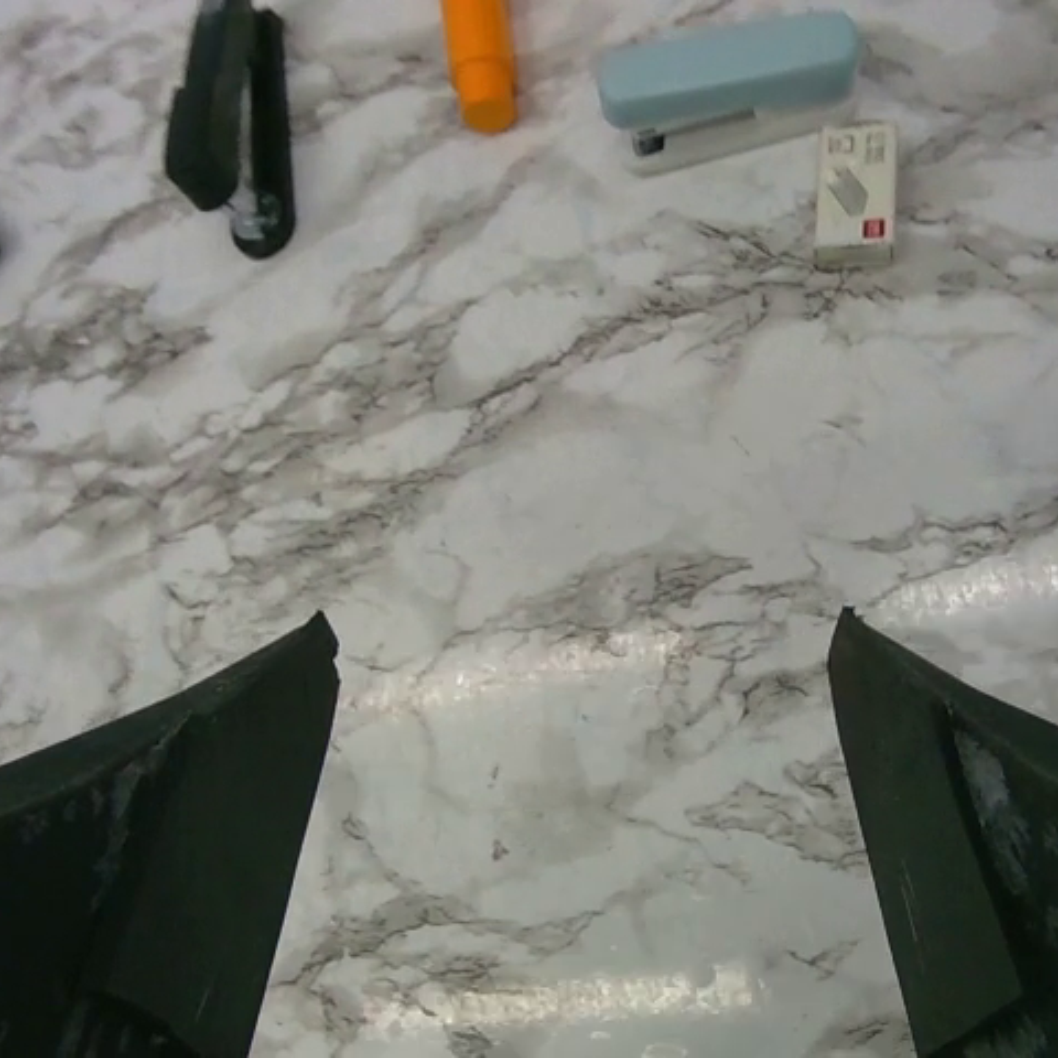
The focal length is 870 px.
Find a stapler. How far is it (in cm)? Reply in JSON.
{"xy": [726, 89], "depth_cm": 34.5}
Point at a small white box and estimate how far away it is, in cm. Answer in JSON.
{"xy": [858, 166], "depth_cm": 34.7}
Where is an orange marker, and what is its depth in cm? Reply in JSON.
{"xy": [470, 71], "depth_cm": 40.3}
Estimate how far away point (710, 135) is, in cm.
37.7
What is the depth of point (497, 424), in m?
0.391
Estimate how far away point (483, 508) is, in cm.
38.4
